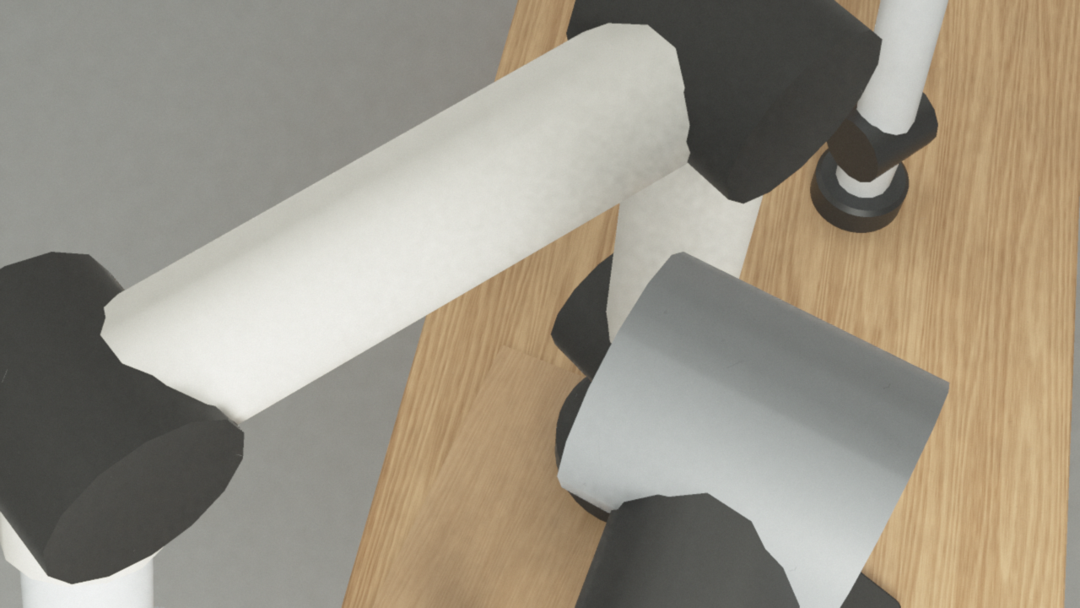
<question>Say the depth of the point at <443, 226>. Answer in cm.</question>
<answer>62.8 centimetres.</answer>
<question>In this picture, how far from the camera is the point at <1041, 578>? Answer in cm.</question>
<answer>109.8 centimetres.</answer>
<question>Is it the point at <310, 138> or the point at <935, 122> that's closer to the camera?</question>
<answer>The point at <935, 122>.</answer>
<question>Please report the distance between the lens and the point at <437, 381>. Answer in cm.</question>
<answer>117.0 centimetres.</answer>
